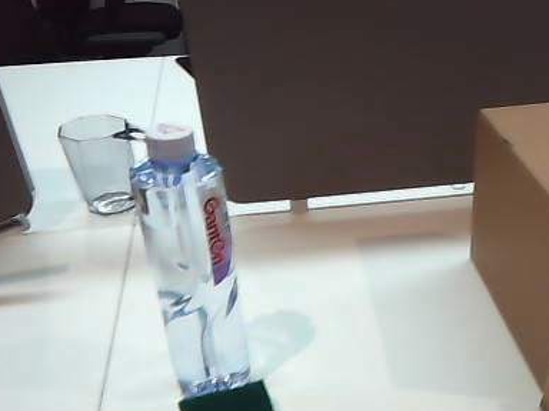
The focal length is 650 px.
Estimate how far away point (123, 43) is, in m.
2.449
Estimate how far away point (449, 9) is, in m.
0.704
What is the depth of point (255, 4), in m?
0.667
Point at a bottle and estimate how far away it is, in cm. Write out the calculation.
Pixel: (177, 184)
Endpoints: (150, 265), (232, 249)
Apparent size = √((232 − 150)² + (265 − 249)²) = 84 px
True size ≈ 6.0 cm
Depth = focal length × true size ÷ apparent size = 650 × 6.0 ÷ 84 = 46.4 cm
